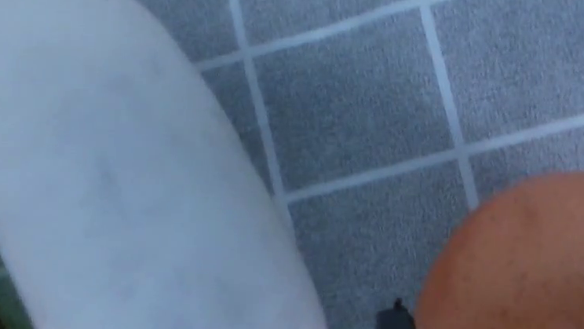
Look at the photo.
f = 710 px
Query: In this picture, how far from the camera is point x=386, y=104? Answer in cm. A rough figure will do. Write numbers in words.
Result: nineteen centimetres
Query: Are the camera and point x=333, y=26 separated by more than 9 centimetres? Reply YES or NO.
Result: YES
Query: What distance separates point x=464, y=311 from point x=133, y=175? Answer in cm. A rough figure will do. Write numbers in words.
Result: seven centimetres
